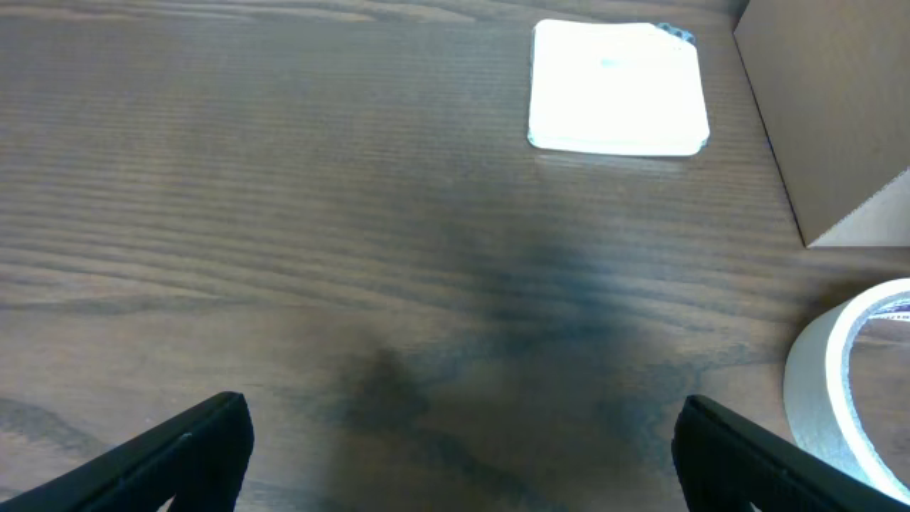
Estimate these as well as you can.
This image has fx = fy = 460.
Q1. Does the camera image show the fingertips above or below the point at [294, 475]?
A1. above

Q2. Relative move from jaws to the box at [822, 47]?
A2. 14.5 cm to the right / 6.7 cm up / 13.0 cm forward

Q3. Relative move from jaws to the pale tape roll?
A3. 11.5 cm to the right / 3.6 cm down / 3.6 cm forward

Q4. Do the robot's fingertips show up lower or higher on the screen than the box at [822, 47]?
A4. lower

